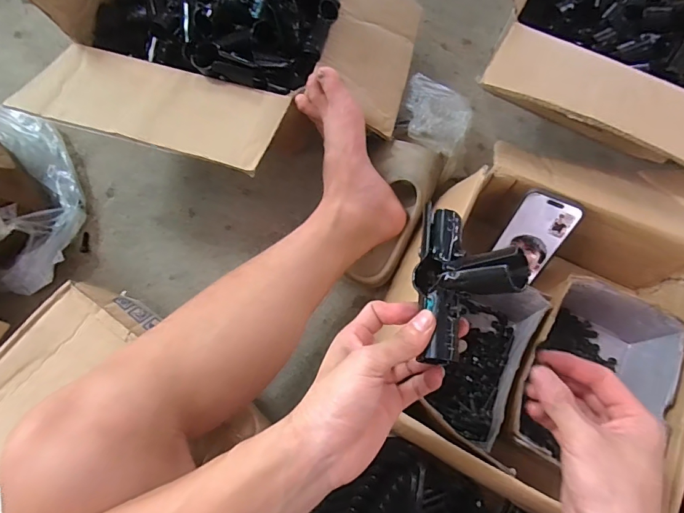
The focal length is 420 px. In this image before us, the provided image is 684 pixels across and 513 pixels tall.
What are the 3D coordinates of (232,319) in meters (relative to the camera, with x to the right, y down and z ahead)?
(-0.105, 0.060, 0.403)

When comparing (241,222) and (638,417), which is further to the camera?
(241,222)

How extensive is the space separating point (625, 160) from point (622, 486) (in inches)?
22.24

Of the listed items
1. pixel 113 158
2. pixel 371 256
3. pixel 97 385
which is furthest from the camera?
pixel 113 158

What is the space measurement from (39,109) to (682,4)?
0.915 metres

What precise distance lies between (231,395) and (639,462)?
31.9 cm

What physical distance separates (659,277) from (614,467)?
15.10 inches

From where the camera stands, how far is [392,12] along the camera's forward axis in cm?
63.6

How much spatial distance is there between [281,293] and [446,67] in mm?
525

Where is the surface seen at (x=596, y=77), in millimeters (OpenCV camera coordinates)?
(331, -233, 545)

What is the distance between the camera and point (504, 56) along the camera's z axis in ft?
1.820

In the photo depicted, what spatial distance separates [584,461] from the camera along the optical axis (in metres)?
0.285

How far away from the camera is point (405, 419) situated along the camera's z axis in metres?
0.421

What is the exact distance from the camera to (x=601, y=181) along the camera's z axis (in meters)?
0.536

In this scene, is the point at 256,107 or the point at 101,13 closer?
the point at 256,107

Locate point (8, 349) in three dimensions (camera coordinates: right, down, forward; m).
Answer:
(-0.350, 0.097, 0.442)

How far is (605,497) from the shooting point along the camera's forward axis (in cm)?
26.9

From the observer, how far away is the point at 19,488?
11.49 inches

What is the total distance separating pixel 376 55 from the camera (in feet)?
1.972

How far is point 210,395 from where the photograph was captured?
1.222 feet

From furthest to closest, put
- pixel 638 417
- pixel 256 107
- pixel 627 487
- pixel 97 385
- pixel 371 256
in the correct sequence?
pixel 371 256 > pixel 256 107 > pixel 97 385 > pixel 638 417 > pixel 627 487

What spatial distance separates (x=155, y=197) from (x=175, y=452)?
0.403 m

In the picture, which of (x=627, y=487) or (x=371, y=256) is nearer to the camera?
(x=627, y=487)
